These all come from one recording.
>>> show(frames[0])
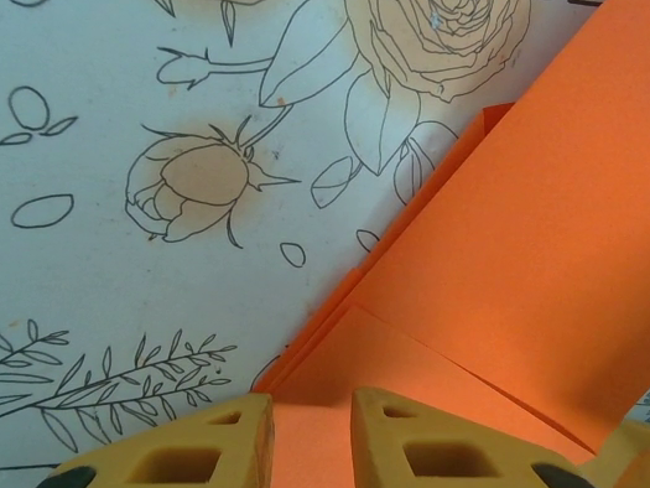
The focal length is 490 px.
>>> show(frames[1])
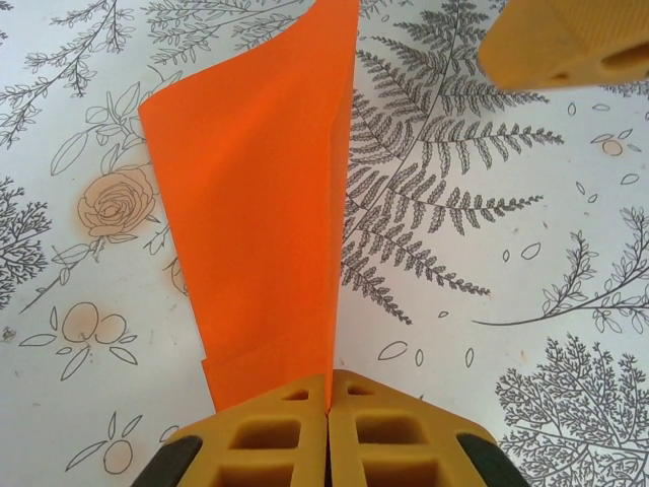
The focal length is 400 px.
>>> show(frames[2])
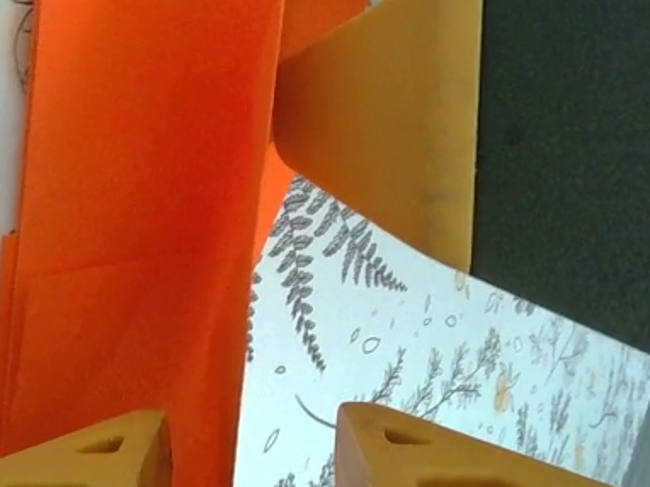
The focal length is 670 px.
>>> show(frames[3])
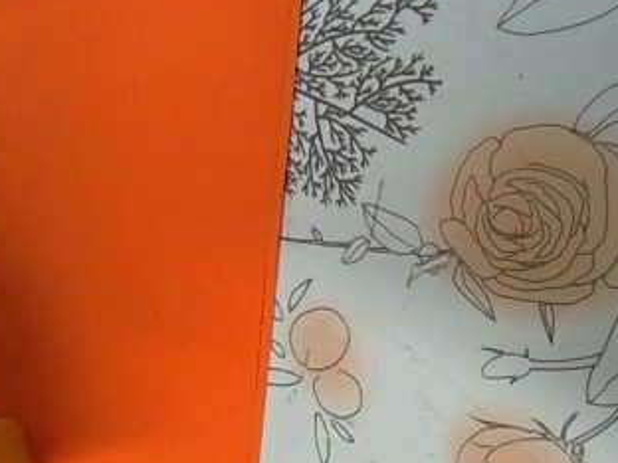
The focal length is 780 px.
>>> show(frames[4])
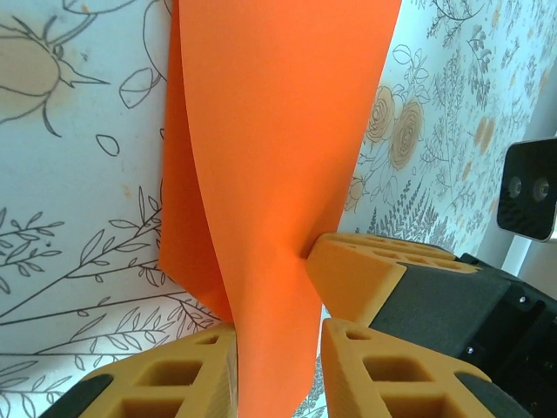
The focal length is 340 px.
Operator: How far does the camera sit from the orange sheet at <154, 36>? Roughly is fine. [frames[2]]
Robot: about 104 millimeters
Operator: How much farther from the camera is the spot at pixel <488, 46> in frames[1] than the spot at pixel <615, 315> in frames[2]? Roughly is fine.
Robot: 32 millimeters
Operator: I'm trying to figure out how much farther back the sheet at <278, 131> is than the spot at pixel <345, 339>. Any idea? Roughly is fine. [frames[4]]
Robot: about 37 millimeters
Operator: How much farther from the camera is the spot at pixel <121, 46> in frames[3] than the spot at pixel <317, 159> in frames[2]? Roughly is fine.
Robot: 64 millimeters
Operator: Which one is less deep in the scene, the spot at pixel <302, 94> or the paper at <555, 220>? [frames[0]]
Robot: the spot at pixel <302, 94>
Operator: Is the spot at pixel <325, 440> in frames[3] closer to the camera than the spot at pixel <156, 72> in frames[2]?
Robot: no
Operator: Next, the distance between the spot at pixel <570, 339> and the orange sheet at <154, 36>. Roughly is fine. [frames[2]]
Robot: about 302 millimeters
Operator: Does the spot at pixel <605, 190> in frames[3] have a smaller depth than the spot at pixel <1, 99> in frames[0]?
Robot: no
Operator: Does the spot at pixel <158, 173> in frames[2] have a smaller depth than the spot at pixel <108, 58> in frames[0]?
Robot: no
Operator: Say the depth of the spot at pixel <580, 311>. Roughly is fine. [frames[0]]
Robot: about 119 millimeters
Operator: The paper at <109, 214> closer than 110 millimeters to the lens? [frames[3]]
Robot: no
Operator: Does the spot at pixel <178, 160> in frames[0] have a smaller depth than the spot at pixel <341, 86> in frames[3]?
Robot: yes
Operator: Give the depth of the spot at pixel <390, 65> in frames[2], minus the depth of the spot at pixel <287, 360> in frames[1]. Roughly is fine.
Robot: -38 millimeters
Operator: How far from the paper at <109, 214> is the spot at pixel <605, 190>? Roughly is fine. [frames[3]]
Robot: about 97 millimeters
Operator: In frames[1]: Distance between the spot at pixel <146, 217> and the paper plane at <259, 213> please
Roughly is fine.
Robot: about 41 millimeters
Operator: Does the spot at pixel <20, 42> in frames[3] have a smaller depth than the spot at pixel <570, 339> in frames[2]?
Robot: yes
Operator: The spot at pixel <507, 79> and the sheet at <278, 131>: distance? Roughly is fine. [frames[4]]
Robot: about 342 millimeters
